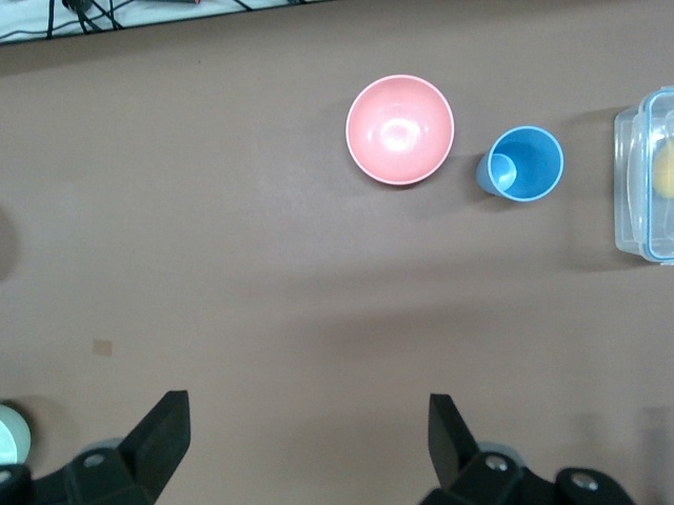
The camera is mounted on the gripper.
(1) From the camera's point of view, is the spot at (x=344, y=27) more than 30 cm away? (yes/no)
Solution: Yes
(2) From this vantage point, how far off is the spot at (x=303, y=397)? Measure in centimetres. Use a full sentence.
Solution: Looking through the camera, the spot at (x=303, y=397) is about 60.6 cm away.
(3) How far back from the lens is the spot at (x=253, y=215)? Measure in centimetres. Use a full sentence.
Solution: The distance between the lens and the spot at (x=253, y=215) is 58.7 cm.
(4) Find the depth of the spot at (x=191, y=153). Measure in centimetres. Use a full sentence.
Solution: The spot at (x=191, y=153) appears at a camera distance of 58.5 cm.
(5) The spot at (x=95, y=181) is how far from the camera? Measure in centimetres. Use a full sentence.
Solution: The camera sees the spot at (x=95, y=181) at a depth of 59.8 cm.
